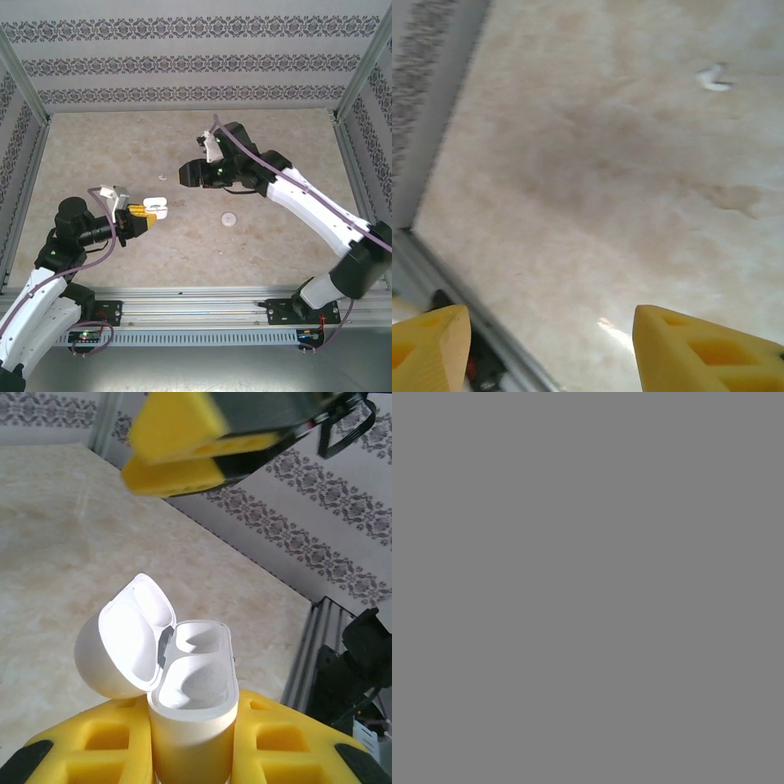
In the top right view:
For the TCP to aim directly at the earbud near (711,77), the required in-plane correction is 16.3 centimeters to the right and 4.3 centimeters up.
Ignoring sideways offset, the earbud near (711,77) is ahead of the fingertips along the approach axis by 27.1 centimeters.
